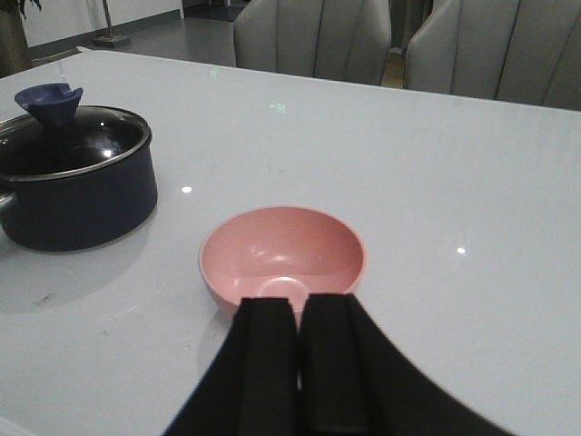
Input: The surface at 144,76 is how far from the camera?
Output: About 36.9 in from the camera.
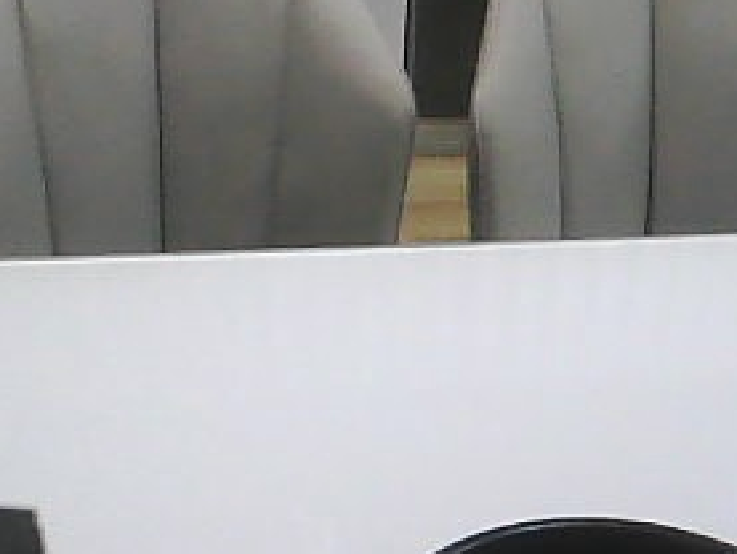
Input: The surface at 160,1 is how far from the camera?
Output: About 53.6 in from the camera.
